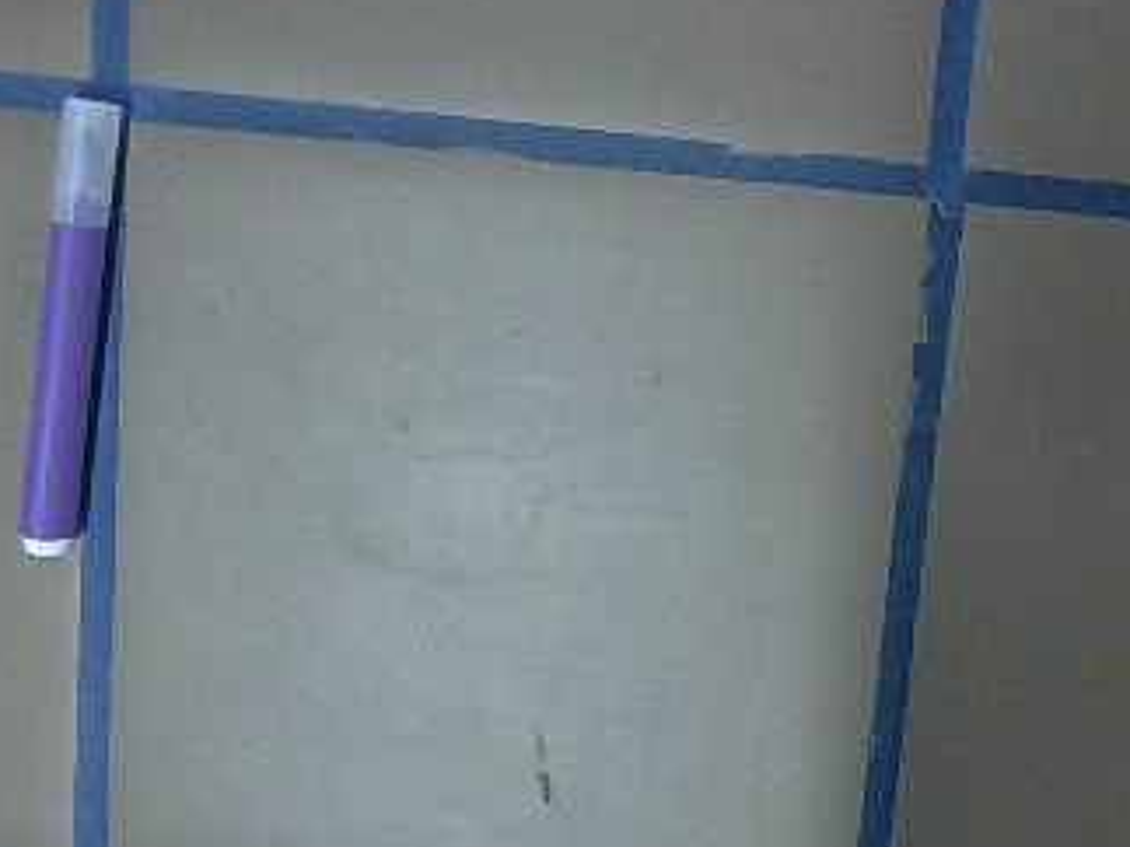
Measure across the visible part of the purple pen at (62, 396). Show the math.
Real size: about 13.2 cm
Opposite edges: (47, 556), (92, 103)
Apparent size = sqrt((92 - 47)^2 + (556 - 103)^2) = 455 px
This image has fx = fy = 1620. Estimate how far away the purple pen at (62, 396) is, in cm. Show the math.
Depth = focal length * real size / apparent size = 1620 * 13.2 / 455 = 47.0 cm
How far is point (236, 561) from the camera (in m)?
0.489
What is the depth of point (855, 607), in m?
0.492
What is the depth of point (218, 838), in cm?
50.5
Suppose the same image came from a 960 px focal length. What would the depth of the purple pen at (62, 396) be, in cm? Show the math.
Depth = focal length * real size / apparent size = 960 * 13.2 / 455 = 27.9 cm
